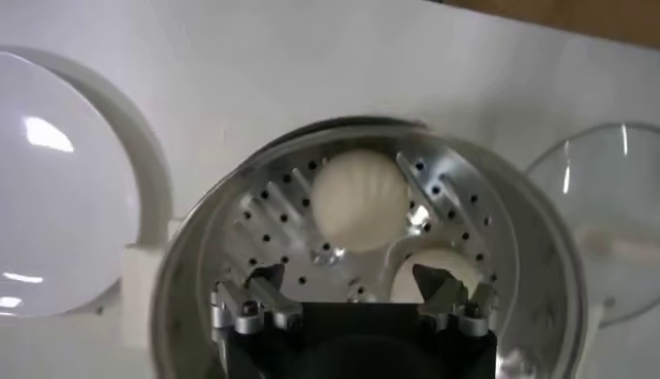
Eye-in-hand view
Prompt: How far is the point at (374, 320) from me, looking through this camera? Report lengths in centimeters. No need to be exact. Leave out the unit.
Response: 15

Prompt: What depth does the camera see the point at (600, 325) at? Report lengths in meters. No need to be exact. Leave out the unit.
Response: 0.49

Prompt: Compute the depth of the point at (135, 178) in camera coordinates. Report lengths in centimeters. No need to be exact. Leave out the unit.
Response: 39

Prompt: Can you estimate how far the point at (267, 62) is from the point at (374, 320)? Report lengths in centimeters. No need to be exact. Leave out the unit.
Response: 32

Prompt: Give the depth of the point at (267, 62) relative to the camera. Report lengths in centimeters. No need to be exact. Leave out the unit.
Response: 38

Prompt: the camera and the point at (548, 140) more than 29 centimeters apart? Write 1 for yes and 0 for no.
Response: 1

